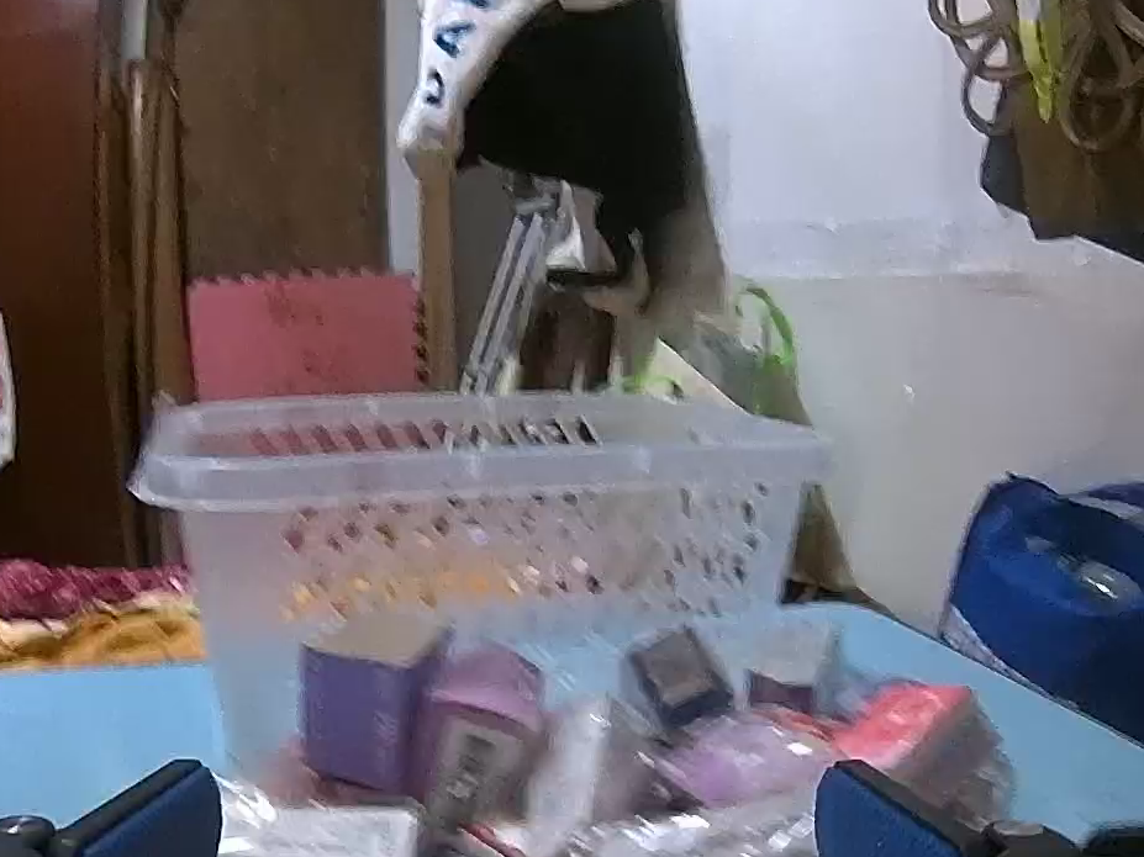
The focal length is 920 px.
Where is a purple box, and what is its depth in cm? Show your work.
Location: (368, 672)
Edges: (340, 778), (383, 614)
Span in pixels = √((383 - 340)² + (778 - 614)²) = 170 px
True span ≈ 5.7 cm
Distance = focal length · true span / span in pixels = 920 · 5.7 / 170 = 30.8 cm
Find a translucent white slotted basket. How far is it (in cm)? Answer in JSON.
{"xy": [505, 516], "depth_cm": 33.7}
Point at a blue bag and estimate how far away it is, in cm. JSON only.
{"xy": [1074, 594], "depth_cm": 68.2}
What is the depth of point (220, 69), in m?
2.581
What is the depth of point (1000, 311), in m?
0.865
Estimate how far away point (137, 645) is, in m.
1.125
